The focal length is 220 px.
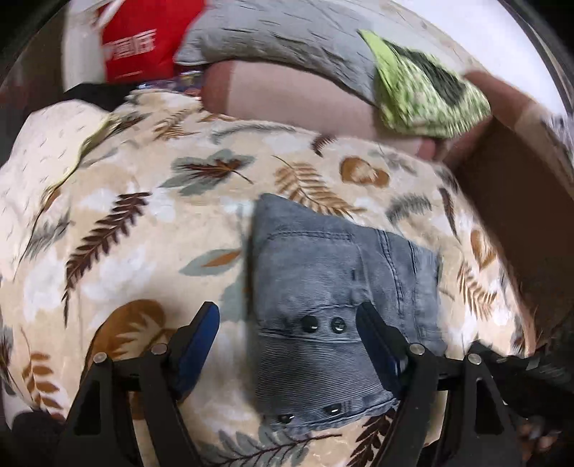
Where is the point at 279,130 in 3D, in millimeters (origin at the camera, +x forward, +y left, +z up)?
(494, 17, 289)

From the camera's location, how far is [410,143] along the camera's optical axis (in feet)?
1.94

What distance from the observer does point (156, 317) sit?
0.606 feet

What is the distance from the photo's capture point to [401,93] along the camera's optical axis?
1.446 feet

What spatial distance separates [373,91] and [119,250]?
2.310 feet

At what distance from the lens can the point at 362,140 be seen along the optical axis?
58.7cm

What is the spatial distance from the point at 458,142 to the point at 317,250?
806 millimetres

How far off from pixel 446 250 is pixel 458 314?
0.12m

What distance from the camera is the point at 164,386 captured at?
52 mm

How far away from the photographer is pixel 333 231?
0.24 m

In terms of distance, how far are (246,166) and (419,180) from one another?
466 millimetres

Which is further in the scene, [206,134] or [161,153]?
[206,134]

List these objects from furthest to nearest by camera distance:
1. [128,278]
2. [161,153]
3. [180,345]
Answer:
[161,153], [128,278], [180,345]

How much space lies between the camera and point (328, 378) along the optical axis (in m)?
0.14

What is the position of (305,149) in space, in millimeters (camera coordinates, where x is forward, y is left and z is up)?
(454, -43, 216)

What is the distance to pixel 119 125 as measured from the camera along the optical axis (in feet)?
1.23

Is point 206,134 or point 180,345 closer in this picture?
point 180,345

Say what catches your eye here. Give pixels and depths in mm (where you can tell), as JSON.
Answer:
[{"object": "green patterned cloth", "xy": [427, 97], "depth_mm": 422}, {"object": "leaf-print blanket", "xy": [126, 230], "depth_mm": 233}, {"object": "brown panel", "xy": [520, 223]}, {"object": "grey pillow", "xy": [287, 40]}, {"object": "red bag", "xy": [140, 40]}]
